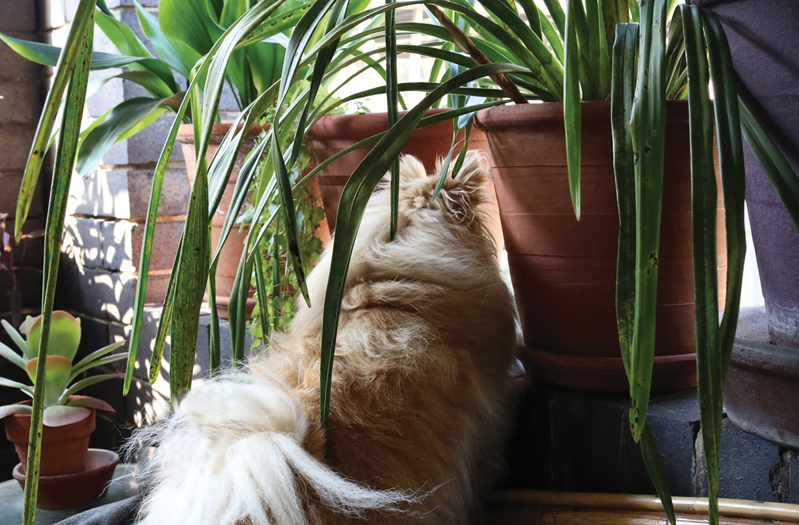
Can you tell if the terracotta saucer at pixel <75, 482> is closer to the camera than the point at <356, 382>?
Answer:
No
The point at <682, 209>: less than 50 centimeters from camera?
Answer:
No
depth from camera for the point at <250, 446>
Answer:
~78.1 centimeters
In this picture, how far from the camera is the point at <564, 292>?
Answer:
~101.4 centimeters
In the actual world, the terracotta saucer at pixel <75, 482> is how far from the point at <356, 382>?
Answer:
~66.4 centimeters
